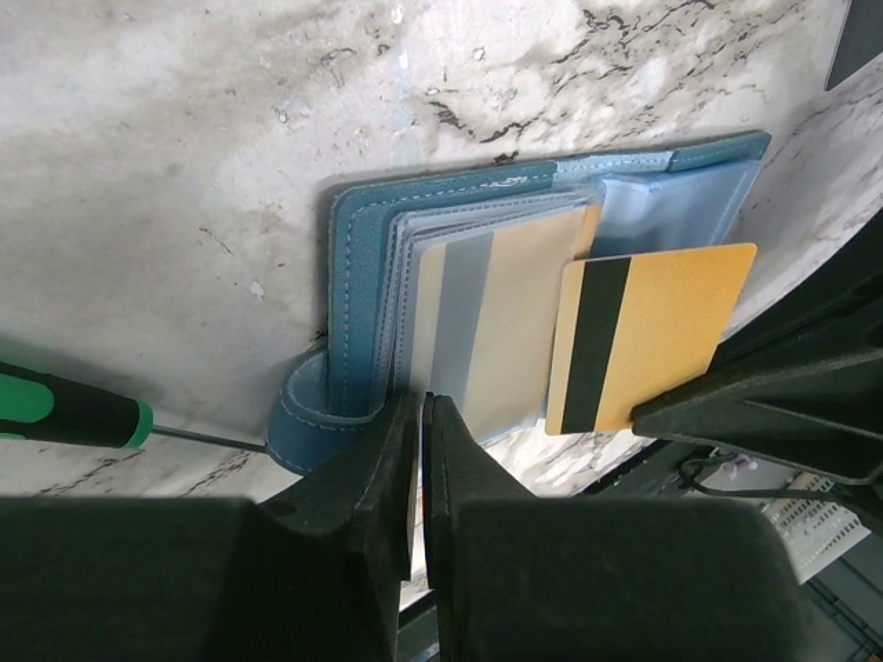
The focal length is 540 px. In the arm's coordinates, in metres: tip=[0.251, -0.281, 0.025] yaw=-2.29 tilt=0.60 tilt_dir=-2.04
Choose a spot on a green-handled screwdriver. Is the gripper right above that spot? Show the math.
Green-handled screwdriver: pixel (44, 407)
Going straight down, the gripper lands at: (400, 380)
Gap right in the image ≈ -0.072 m
Gap up in the image ≈ 0.044 m, ignoring height (the point only appears below the landing spot because of the viewpoint)
Image right, in the arm's axes = (cos(yaw), sin(yaw)) = (cos(-2.29), sin(-2.29)) = (-0.659, -0.752)
Image up, in the arm's axes = (-sin(yaw), cos(yaw)) = (0.752, -0.659)
Move = gap right · image right + gap up · image up = -0.072 · (-0.659, -0.752) + 0.044 · (0.752, -0.659) = (0.081, 0.025) m
New position = tip + move = (0.251, -0.281) + (0.081, 0.025) = (0.332, -0.256) m
Distance to move = √(0.081² + 0.025²) = 0.085 m
Lined up (within 0.02 m)? 0.085 ≥ 0.02, so no
